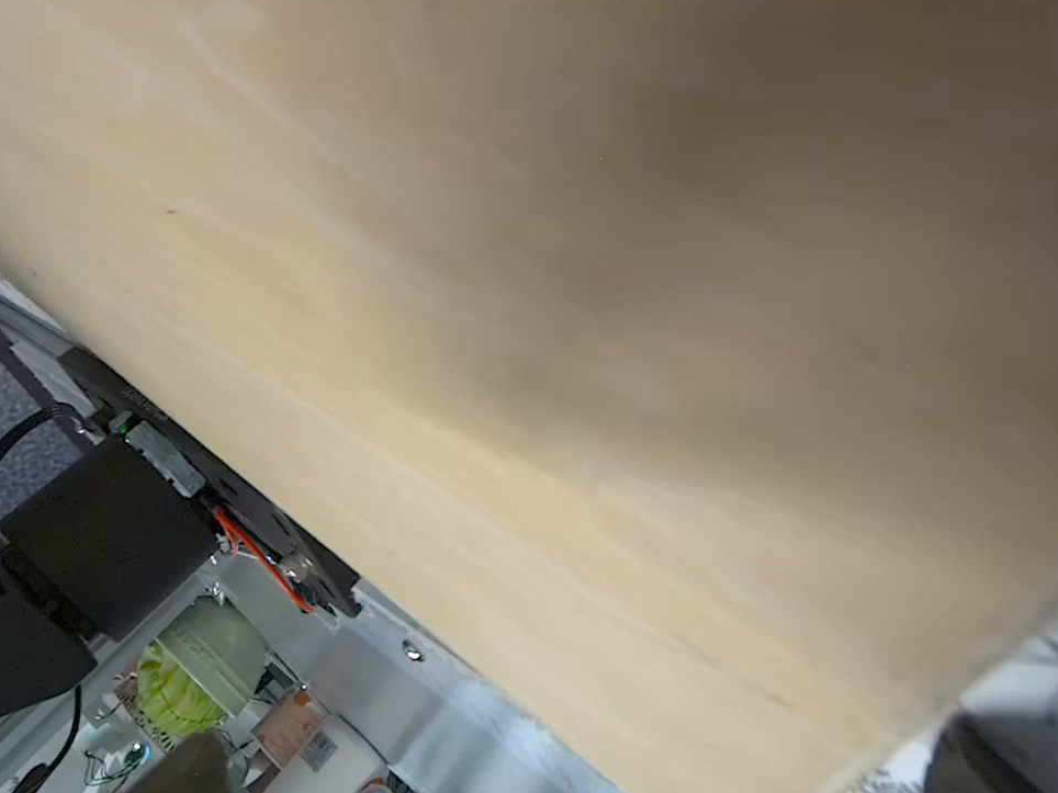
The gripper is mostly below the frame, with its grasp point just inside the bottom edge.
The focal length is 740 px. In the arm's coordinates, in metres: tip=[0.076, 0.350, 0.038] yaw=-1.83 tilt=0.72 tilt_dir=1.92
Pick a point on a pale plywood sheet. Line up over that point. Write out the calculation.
Pale plywood sheet: at (698, 129)
Going straight down, the gripper lands at: (692, 590)
Error right in the picture ~ -0.008 m
Error up in the picture ~ 0.071 m
Picture right, in the arm's axes = (cos(yaw), sin(yaw)) = (cos(-1.83), sin(-1.83)) = (-0.256, -0.967)
Picture up, in the arm's axes = (-sin(yaw), cos(yaw)) = (0.967, -0.256)
Move = error right * picture right + error up * picture up = -0.008 * (-0.256, -0.967) + 0.071 * (0.967, -0.256) = (0.071, -0.010) m
Target = tip + move = (0.076, 0.350) + (0.071, -0.010) = (0.147, 0.340) m
Distance to move = sqrt(0.071**2 + (-0.010)**2) = 0.072 m
Lined up before the move (within 0.02 m)? 0.072 >= 0.02, so no
